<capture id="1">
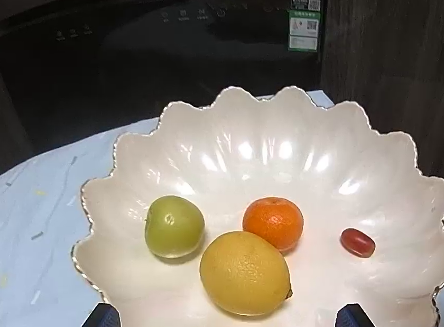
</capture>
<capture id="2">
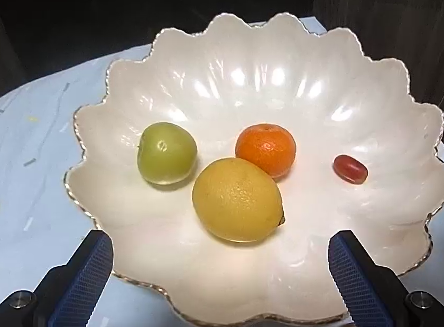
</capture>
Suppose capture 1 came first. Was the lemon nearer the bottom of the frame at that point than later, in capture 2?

Yes.

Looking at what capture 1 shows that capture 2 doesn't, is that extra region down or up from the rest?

Up.

